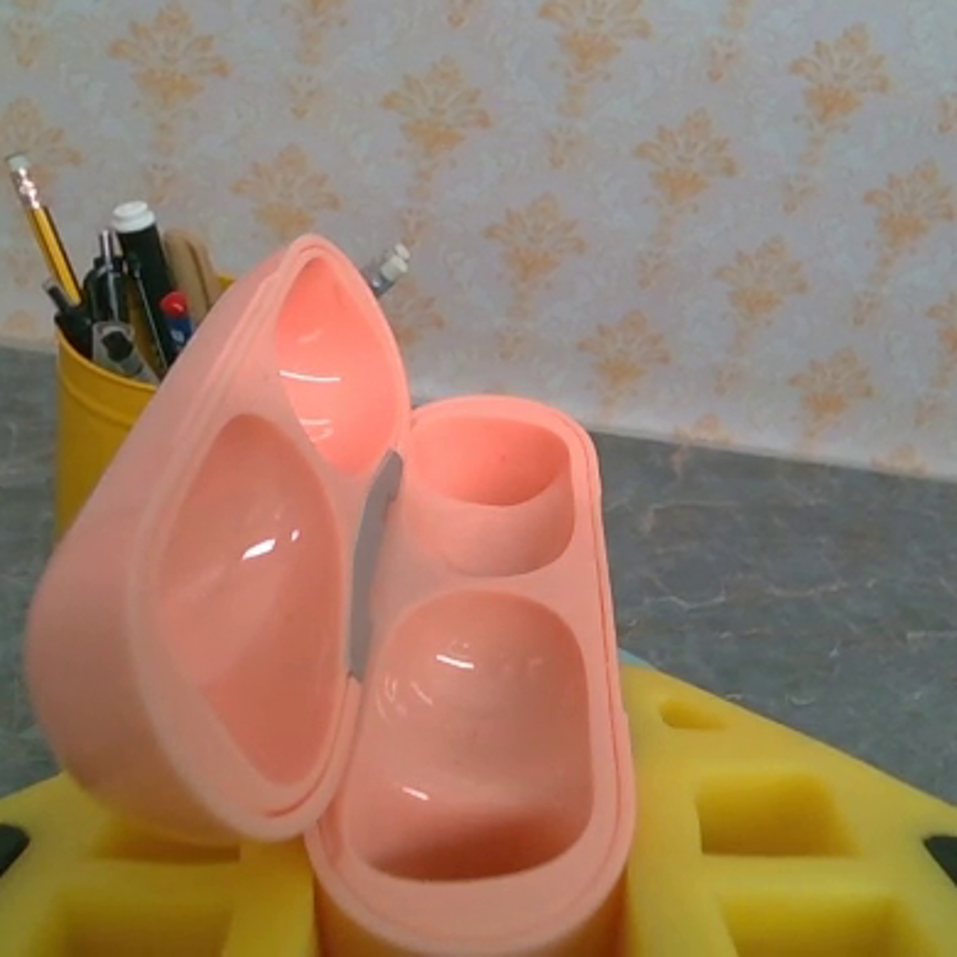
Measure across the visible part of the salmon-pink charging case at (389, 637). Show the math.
Physical span ≈ 4.0 cm
Edges: (116, 458), (634, 797)
Span in the image = √((634 − 116)² + (797 − 458)²) = 619 px
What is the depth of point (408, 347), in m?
0.587
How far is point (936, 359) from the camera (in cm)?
62.0
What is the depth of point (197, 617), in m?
0.061
